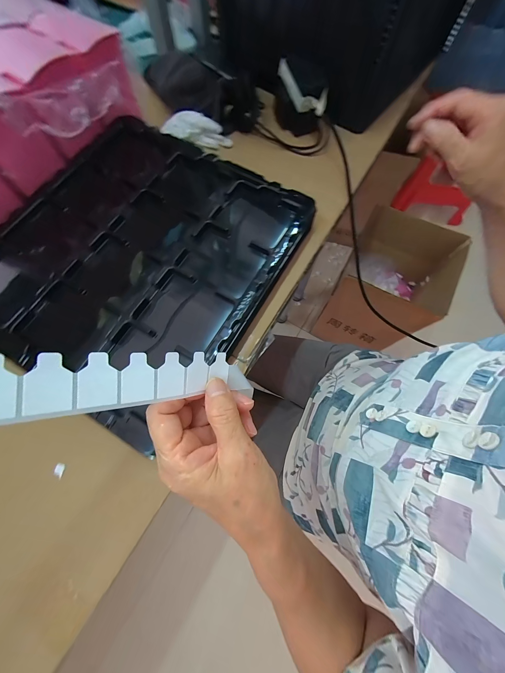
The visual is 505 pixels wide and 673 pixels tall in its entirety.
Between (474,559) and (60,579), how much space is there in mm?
367

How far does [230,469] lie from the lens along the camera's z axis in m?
0.160

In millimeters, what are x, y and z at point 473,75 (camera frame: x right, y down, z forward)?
(692, -816, 775)

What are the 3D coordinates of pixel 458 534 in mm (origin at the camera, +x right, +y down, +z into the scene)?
(125, 120, 150)

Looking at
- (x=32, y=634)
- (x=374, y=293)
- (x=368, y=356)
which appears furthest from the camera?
(x=374, y=293)

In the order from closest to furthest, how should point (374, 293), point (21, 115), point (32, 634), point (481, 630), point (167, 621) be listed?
point (481, 630) → point (32, 634) → point (21, 115) → point (374, 293) → point (167, 621)

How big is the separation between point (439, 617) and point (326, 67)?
0.976m

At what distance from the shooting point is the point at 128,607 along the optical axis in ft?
3.640

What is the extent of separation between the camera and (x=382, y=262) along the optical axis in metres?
0.853

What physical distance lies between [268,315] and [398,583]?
0.267m

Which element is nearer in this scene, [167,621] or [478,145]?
[478,145]

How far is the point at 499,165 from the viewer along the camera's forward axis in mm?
259

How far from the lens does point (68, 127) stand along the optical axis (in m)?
0.305

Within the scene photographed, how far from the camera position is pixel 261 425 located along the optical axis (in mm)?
529

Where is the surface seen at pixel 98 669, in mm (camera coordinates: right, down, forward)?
(-578, 1252, 930)

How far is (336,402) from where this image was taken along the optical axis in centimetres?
37.5

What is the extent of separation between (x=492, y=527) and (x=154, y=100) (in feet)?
2.374

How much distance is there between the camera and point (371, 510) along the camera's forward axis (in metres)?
0.209

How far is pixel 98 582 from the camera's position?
0.255 m

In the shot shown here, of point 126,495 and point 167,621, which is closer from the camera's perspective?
point 126,495

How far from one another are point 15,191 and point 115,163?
14.9 cm

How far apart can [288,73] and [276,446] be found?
2.067 feet

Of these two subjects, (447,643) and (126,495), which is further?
(126,495)
